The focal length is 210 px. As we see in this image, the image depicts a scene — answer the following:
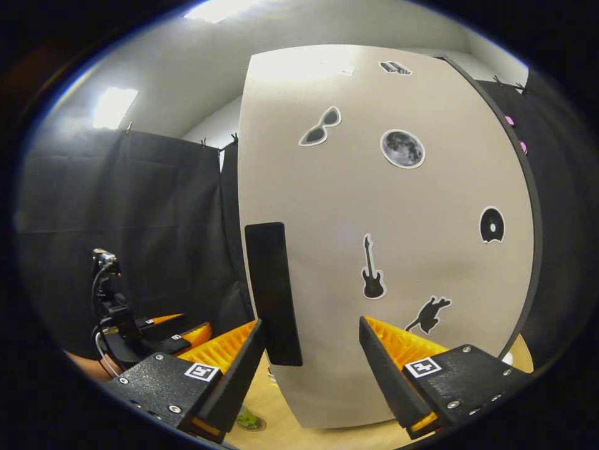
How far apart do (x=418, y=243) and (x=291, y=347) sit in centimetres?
14.1

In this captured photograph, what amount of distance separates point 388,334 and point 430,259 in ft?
0.27

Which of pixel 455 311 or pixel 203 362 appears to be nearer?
pixel 203 362

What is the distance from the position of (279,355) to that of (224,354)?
67 mm

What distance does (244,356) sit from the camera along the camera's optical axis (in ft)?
0.29

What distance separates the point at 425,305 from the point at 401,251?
0.201ft

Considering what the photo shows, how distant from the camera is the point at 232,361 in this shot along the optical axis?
78 mm

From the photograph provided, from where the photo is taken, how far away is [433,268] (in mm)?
137

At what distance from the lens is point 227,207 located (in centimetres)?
88.9

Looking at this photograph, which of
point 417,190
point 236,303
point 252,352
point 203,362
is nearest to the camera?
point 203,362

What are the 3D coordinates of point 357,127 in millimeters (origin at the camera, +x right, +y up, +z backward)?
(54, 107, -166)

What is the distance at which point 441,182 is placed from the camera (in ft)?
0.45

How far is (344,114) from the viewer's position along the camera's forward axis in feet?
0.56

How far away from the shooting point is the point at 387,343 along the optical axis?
0.09 meters

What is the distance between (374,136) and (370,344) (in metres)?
0.19

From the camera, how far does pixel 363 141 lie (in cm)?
16.4

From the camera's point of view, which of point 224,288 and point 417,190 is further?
point 224,288

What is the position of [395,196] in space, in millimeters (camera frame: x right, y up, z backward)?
(80, 28, -153)

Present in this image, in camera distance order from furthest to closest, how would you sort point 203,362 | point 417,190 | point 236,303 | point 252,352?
point 236,303 → point 417,190 → point 252,352 → point 203,362

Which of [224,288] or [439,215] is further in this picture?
[224,288]

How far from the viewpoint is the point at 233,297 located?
0.81 meters

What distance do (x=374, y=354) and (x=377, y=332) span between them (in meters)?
0.02

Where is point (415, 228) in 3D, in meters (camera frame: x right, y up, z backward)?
(0.095, -0.003, -0.145)
